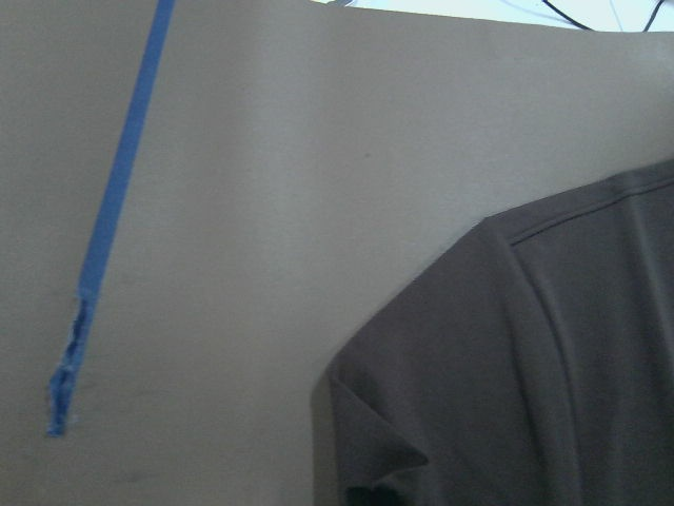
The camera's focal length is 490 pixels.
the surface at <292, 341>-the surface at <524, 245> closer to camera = the surface at <292, 341>
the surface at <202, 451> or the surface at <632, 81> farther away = the surface at <632, 81>
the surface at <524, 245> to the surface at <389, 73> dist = 5 inches
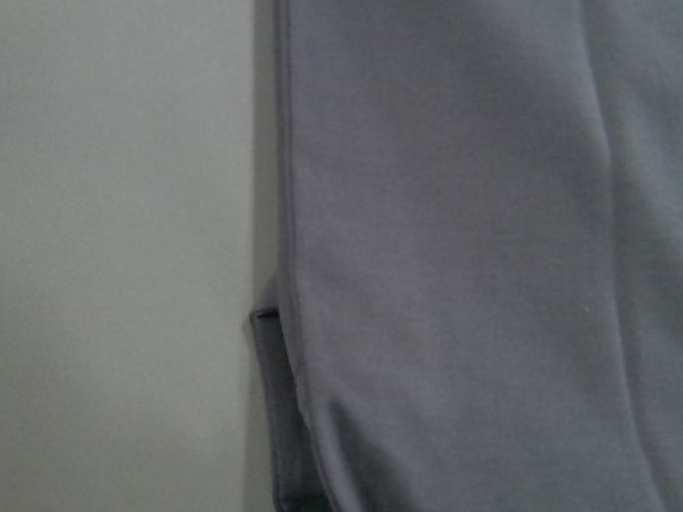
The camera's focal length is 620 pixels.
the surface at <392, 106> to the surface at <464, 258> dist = 2 inches
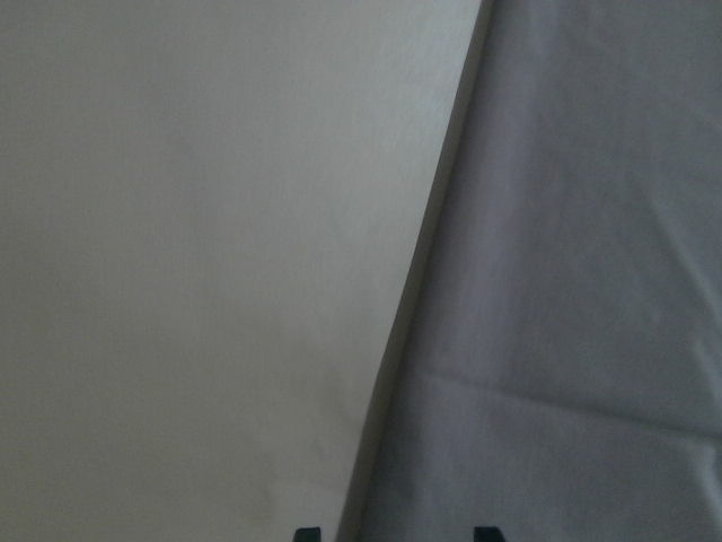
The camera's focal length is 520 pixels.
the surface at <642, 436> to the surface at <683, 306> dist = 3 inches
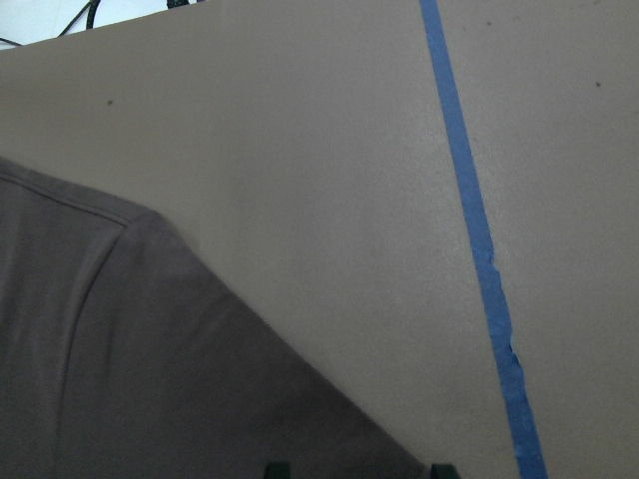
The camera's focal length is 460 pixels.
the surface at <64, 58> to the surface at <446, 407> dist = 13 inches
